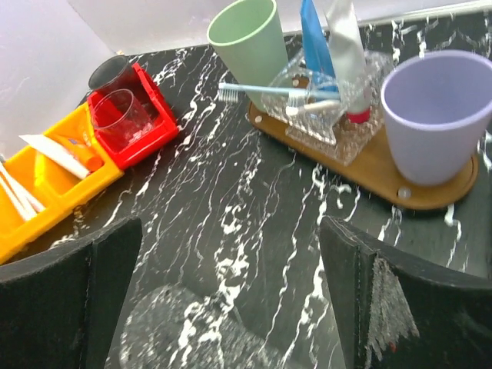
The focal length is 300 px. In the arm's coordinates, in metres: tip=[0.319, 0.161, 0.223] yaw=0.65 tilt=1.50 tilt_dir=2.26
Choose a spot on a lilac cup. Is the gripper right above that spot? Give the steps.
Lilac cup: pixel (436, 96)
Going straight down, the gripper lands at: (320, 309)
Error right in the picture ≈ 0.146 m
Error up in the picture ≈ 0.141 m
Picture right, in the arm's axes = (cos(yaw), sin(yaw)) = (cos(0.65), sin(0.65)) = (0.796, 0.605)
Picture up, in the arm's axes = (-sin(yaw), cos(yaw)) = (-0.605, 0.796)
Move = error right · picture right + error up · picture up = 0.146 · (0.796, 0.605) + 0.141 · (-0.605, 0.796) = (0.031, 0.201) m
Target = tip + move = (0.319, 0.161) + (0.031, 0.201) = (0.350, 0.362) m
Distance to move = √(0.031² + 0.201²) = 0.203 m
Lined up (within 0.02 m)? 0.203 ≥ 0.02, so no
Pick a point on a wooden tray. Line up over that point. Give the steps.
Wooden tray: pixel (373, 169)
Going straight down, the gripper lands at: (320, 309)
Error right in the picture ≈ 0.084 m
Error up in the picture ≈ 0.129 m
Picture right, in the arm's axes = (cos(yaw), sin(yaw)) = (cos(0.65), sin(0.65)) = (0.796, 0.605)
Picture up, in the arm's axes = (-sin(yaw), cos(yaw)) = (-0.605, 0.796)
Move = error right · picture right + error up · picture up = 0.084 · (0.796, 0.605) + 0.129 · (-0.605, 0.796) = (-0.011, 0.154) m
Target = tip + move = (0.319, 0.161) + (-0.011, 0.154) = (0.308, 0.315) m
Distance to move = √((-0.011)² + 0.154²) = 0.154 m
Lined up already (within 0.02 m)? 0.154 ≥ 0.02, so no
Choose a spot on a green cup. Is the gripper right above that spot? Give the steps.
Green cup: pixel (257, 48)
Going straight down, the gripper lands at: (320, 309)
Error right in the picture ≈ 0.000 m
Error up in the picture ≈ 0.244 m
Picture right, in the arm's axes = (cos(yaw), sin(yaw)) = (cos(0.65), sin(0.65)) = (0.796, 0.605)
Picture up, in the arm's axes = (-sin(yaw), cos(yaw)) = (-0.605, 0.796)
Move = error right · picture right + error up · picture up = 0.000 · (0.796, 0.605) + 0.244 · (-0.605, 0.796) = (-0.148, 0.194) m
Target = tip + move = (0.319, 0.161) + (-0.148, 0.194) = (0.171, 0.355) m
Distance to move = √((-0.148)² + 0.194²) = 0.244 m
Lined up (within 0.02 m)? 0.244 ≥ 0.02, so no
